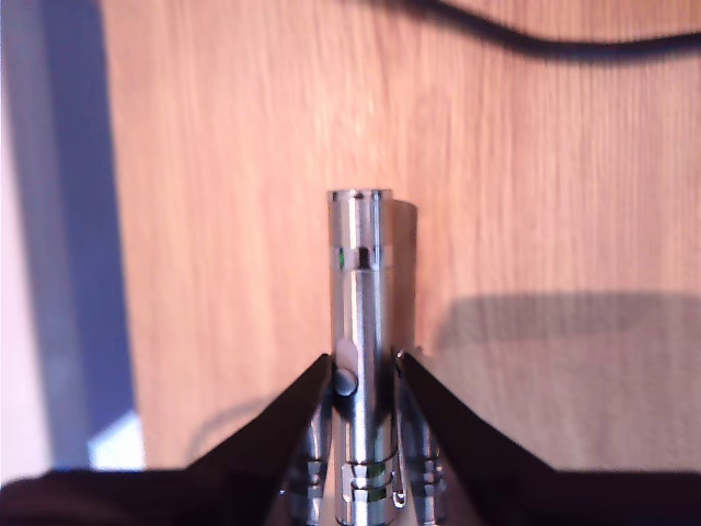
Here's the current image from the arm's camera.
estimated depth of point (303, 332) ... 148 millimetres.
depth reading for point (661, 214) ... 124 millimetres.
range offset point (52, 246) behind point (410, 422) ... 54 millimetres.
